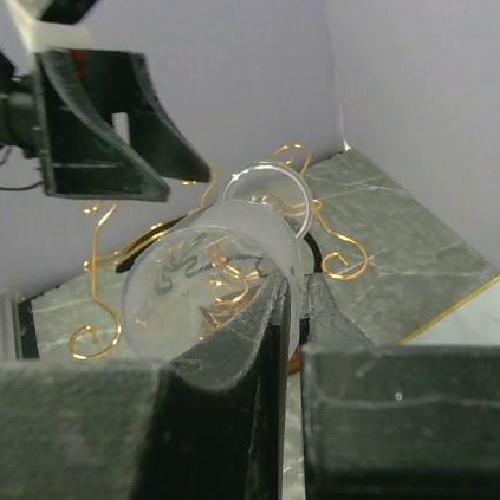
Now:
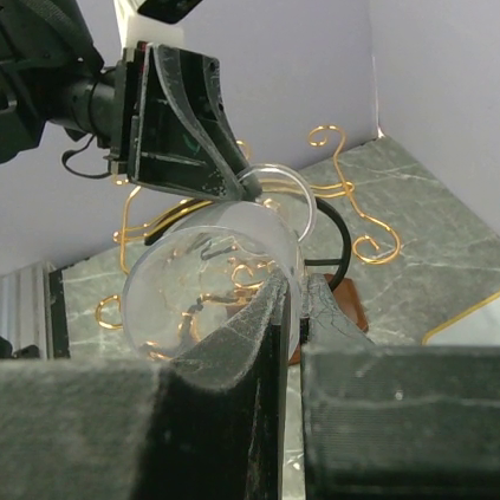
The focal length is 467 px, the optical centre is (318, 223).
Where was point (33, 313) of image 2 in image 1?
[3, 346]
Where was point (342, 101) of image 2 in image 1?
[307, 116]
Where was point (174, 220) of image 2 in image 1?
[147, 244]
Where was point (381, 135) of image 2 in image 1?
[347, 148]
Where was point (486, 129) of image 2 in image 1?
[446, 140]
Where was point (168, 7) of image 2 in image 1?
moved
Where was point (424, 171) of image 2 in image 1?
[391, 182]
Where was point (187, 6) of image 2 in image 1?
moved
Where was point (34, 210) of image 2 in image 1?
[0, 241]
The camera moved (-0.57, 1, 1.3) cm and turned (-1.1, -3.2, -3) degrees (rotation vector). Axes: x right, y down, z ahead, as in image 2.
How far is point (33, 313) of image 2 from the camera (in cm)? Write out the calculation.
In image 1: (3, 346)
Lens distortion: small
Without the rotation = (3, 346) rotated by (1.1, 3.2, 3) degrees = (35, 317)
Disparity in y = 317 - 313 = 4 px, too small to triangulate
Estimated depth ~ 78.6 cm
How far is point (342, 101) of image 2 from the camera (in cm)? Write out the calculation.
In image 1: (307, 116)
Lens distortion: small
Without the rotation = (307, 116) rotated by (1.1, 3.2, 3) degrees = (339, 107)
Disparity in y = 107 - 101 = 6 px, too small to triangulate
Estimated depth ~ 94.4 cm
